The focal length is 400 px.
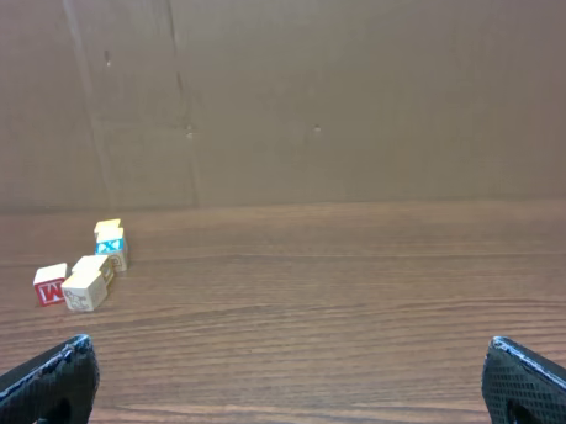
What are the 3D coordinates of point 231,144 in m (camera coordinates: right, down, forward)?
(-0.078, -0.101, 0.604)

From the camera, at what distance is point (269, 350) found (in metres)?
0.35

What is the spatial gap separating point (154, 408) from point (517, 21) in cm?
60.2

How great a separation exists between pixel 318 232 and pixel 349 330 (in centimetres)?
19.6

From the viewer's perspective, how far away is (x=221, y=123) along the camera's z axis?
0.59 metres

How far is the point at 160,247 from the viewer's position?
537mm

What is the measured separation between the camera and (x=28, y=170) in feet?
2.11

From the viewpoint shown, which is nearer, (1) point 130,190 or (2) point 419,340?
(2) point 419,340

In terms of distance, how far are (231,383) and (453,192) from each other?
45.8cm

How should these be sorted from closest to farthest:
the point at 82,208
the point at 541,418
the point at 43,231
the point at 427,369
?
the point at 541,418, the point at 427,369, the point at 43,231, the point at 82,208

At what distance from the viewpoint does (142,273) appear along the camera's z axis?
479 mm

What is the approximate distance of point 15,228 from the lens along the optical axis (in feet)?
2.02

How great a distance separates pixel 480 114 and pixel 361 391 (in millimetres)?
439

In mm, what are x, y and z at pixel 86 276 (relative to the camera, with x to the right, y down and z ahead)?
(-207, 68, 422)

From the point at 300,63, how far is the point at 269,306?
1.098 feet

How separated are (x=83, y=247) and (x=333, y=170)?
373mm

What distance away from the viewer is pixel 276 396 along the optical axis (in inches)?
12.14

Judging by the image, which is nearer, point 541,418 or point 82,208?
point 541,418

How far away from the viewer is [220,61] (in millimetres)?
554

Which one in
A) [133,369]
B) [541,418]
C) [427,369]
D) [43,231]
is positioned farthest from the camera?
[43,231]

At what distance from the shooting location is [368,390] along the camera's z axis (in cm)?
30.8

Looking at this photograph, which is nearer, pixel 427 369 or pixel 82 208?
pixel 427 369

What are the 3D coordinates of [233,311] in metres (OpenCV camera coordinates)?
(-0.050, 0.100, 0.405)
